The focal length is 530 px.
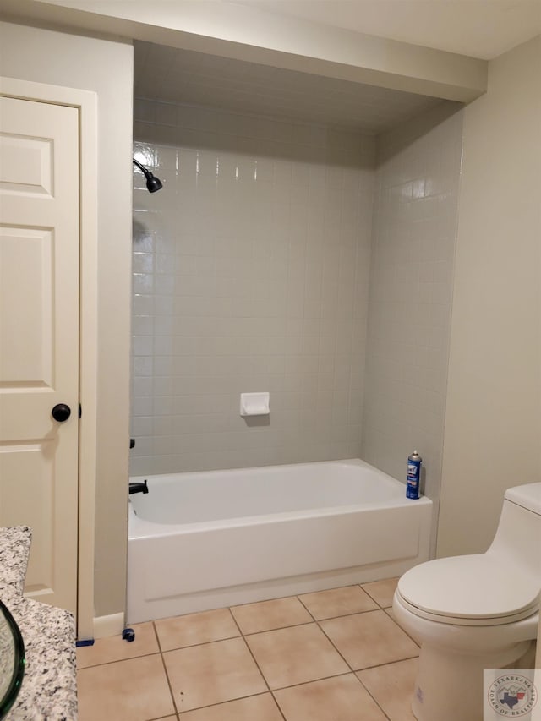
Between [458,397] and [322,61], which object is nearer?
[322,61]

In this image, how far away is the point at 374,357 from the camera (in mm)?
3287

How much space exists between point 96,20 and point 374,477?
2598mm

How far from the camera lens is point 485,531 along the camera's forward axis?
94.6 inches

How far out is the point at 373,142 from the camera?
3.25m

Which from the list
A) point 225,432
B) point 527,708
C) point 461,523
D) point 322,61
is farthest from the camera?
point 225,432

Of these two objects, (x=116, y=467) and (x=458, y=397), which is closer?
(x=116, y=467)

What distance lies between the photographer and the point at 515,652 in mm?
1729

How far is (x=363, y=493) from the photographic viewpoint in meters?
3.19

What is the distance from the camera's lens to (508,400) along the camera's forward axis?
2.27m

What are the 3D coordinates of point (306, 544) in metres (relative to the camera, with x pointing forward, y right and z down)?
(2.53, 0.17, 0.88)

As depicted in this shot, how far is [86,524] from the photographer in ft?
6.92

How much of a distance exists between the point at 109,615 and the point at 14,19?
90.2 inches

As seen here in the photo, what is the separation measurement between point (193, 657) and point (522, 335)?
1858mm

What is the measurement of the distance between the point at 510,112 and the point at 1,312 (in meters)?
2.22

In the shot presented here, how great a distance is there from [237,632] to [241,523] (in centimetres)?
44

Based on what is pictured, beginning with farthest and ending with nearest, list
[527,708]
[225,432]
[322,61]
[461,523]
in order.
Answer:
1. [225,432]
2. [461,523]
3. [322,61]
4. [527,708]

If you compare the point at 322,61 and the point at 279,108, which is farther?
the point at 279,108

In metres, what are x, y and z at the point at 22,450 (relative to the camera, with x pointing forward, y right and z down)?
(2.02, -0.95, 0.35)

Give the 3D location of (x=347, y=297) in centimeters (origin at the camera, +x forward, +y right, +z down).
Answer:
(330, 48, -40)

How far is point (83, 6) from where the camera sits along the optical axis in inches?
71.1

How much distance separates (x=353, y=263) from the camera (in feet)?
10.8

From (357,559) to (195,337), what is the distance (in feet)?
4.76
